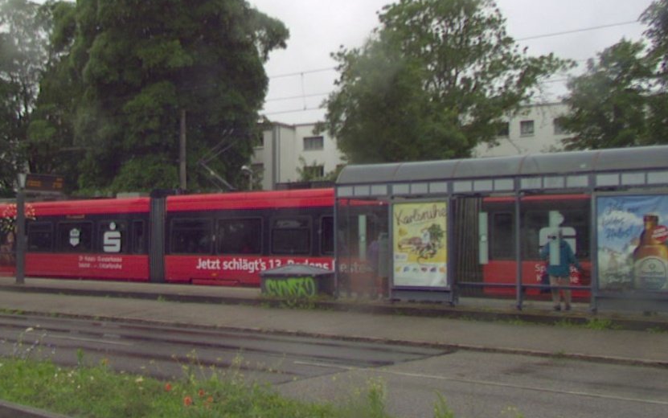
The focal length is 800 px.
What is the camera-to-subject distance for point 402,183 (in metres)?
17.7

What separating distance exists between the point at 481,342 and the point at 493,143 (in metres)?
62.9

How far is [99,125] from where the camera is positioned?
132 ft

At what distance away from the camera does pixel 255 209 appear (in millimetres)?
26189

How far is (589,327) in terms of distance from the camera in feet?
51.2

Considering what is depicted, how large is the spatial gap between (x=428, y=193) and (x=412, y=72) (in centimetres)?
3096

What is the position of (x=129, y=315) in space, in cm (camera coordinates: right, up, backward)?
(-456, -234, -1758)

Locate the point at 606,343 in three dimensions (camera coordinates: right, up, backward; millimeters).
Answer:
(4175, -2082, -13940)

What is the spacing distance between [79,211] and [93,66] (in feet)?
37.7

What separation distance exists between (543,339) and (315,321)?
4276mm

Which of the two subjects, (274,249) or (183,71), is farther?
(183,71)

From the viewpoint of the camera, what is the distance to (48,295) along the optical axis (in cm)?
2236

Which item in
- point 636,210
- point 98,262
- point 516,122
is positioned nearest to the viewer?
point 636,210

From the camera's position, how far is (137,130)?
3879 centimetres

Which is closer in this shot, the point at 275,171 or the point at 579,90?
the point at 579,90

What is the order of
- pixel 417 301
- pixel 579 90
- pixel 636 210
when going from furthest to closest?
1. pixel 579 90
2. pixel 417 301
3. pixel 636 210

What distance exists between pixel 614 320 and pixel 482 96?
45789 mm

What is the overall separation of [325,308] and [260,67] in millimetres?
26602

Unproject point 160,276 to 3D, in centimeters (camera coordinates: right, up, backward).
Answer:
(-616, -236, -2807)

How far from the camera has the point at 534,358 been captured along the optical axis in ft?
41.4

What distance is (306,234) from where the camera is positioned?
27965 millimetres

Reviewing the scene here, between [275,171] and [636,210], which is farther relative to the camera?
[275,171]

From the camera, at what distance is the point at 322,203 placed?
25.1m
